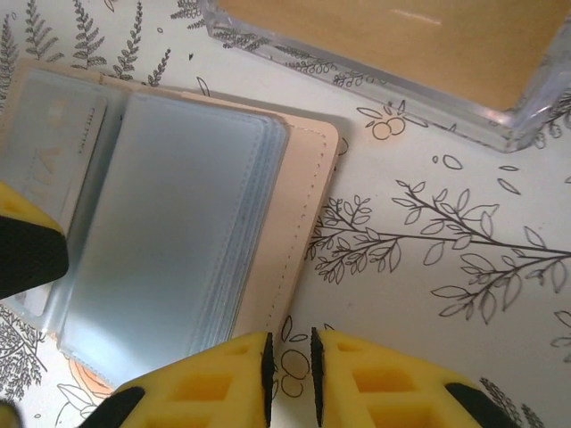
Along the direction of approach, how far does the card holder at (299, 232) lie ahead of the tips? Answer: 1.4 cm
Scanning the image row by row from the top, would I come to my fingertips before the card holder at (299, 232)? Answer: no
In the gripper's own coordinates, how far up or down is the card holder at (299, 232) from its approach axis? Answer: 2.7 cm up
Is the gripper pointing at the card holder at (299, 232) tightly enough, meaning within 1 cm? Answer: no
